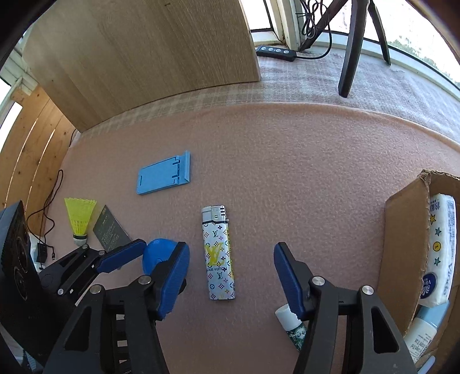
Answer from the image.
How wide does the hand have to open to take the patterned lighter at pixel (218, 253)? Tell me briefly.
About 23 mm.

